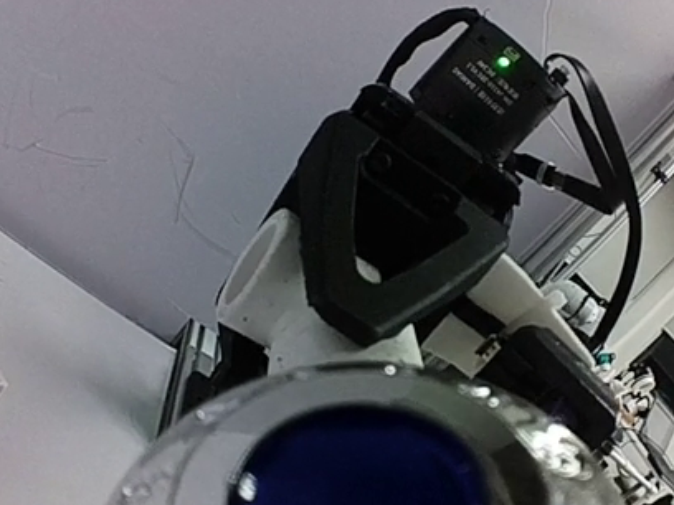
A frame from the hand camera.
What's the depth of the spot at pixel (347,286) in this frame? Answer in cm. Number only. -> 11.8
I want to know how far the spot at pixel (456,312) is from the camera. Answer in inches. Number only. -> 7.8
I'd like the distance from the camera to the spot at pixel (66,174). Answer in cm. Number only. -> 64.0
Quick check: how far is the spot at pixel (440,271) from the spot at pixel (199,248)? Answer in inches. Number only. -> 23.6
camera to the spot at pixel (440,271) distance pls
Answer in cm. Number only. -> 13.8
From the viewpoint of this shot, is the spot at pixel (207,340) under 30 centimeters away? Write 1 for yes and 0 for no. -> 0
